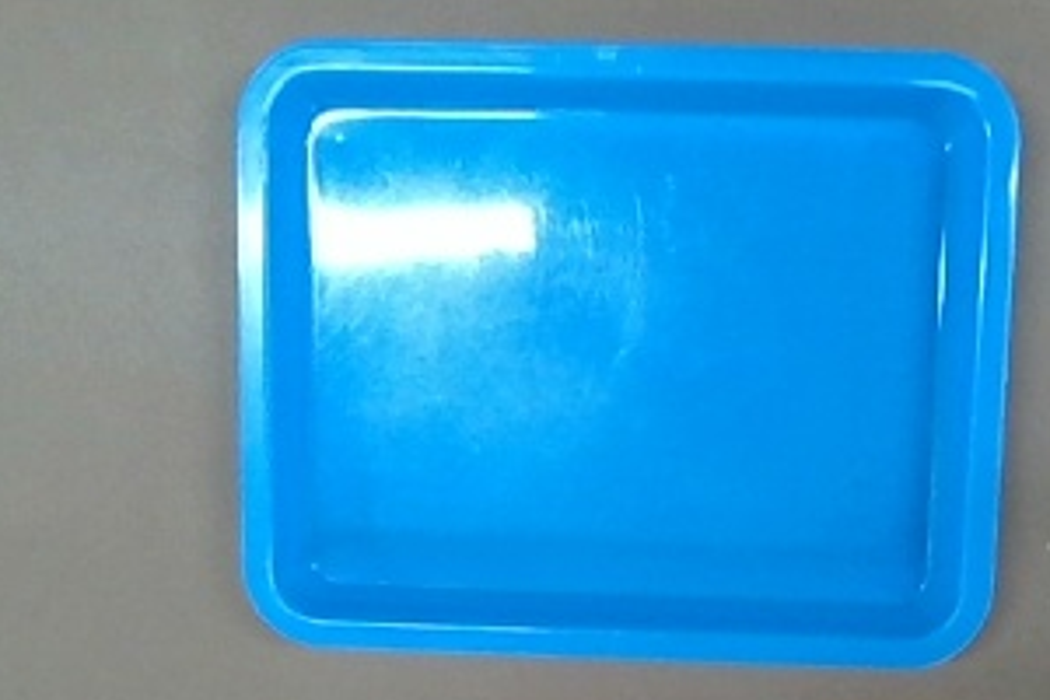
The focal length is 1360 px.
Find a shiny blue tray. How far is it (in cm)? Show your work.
Position in the image: (628, 334)
Edge pixels: (240, 342), (1007, 362)
Apparent span = √((1007 - 240)² + (362 - 342)²) = 767 px
True span ≈ 33.6 cm
Distance = focal length × true span / apparent span = 1360 × 33.6 / 767 = 59.6 cm
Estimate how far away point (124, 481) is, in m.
0.631
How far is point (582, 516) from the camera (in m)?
0.628
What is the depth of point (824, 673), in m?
0.635
